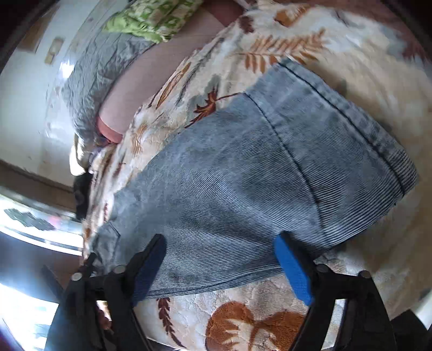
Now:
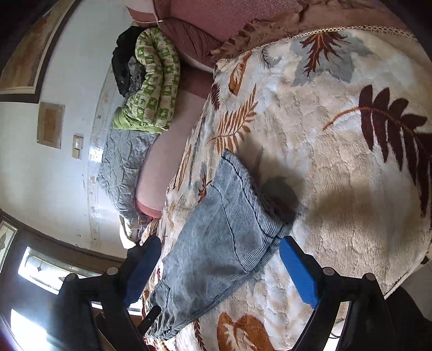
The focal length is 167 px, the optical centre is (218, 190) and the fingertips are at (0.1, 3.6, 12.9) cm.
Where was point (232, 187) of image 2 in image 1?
[297, 103]
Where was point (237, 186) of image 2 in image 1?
[310, 104]
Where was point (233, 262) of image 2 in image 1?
[299, 224]
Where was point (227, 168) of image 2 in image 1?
[285, 80]
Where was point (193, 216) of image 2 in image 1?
[187, 133]
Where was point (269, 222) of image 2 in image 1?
[412, 168]
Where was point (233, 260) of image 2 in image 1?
[303, 220]
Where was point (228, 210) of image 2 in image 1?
[291, 131]
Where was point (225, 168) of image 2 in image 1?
[280, 78]
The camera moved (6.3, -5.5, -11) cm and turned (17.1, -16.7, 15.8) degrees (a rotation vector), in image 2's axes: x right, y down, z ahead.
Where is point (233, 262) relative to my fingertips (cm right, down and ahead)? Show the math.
Same point in image 1: (299, 224)
Lens distortion: noticeable, but triangulation still works here
Corrected for the turn = (299, 224) rotated by (-17.1, 16.7, -15.8) degrees = (403, 255)
Shift in x = 403 - 233 = 170 px
Pixels from centre = 403 - 218 = 185 px
Depth = (focal length * move right - pixels from centre * move ahead) / shift = (167 * 6.3 - 185 * (-11)) / 170 = (1052.1 - (-2035)) / 170 = 3087.1 / 170 = 18.2 cm
Right of the camera ≈ 1.7 cm
Down from the camera ≈ 8.5 cm
From the fingertips = (right, down, depth) - fingertips = (1.7, 8.5, 18.2) - (0.1, 3.6, 12.9) = (1.6, 4.9, 5.3) cm
Would the fingertips close on that exact spot? no
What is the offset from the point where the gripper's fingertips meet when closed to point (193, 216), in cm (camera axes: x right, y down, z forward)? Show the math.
Same point in image 1: (187, 133)
Lens distortion: small
Corrected for the turn = (187, 133) rotated by (-17.1, 16.7, -15.8) degrees = (229, 188)
Shift in x = 229 - 193 = 36 px
Pixels from centre = 229 - 218 = 11 px
Depth = (focal length * move right - pixels from centre * move ahead) / shift = (167 * 6.3 - 11 * (-11)) / 36 = (1052.1 - (-121)) / 36 = 1173.1 / 36 = 32.6 cm
Right of the camera ≈ -5.1 cm
Down from the camera ≈ 5.2 cm
From the fingertips = (right, down, depth) - fingertips = (-5.1, 5.2, 32.6) - (0.1, 3.6, 12.9) = (-5.2, 1.6, 19.7) cm
Would the fingertips close on that exact spot? no
